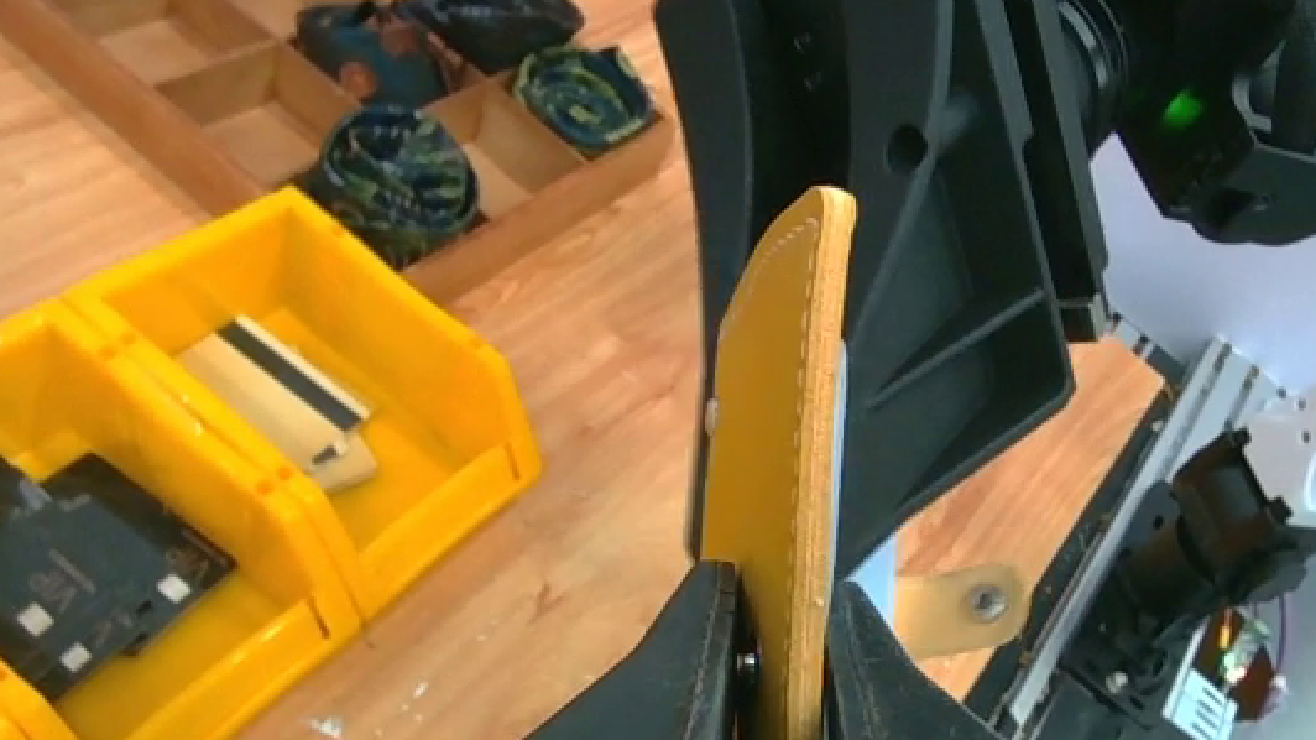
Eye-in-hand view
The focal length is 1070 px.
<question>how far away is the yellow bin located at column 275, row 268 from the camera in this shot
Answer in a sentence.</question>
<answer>The camera is separated from the yellow bin located at column 275, row 268 by 539 mm.</answer>
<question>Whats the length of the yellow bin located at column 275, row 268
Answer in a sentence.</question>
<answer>The actual length of the yellow bin located at column 275, row 268 is close to 186 mm.</answer>
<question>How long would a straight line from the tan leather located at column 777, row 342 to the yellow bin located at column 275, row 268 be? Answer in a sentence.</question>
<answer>Between the tan leather located at column 777, row 342 and the yellow bin located at column 275, row 268, the distance is 497 mm.</answer>
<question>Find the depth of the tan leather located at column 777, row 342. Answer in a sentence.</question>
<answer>The tan leather located at column 777, row 342 appears at a camera distance of 123 mm.</answer>
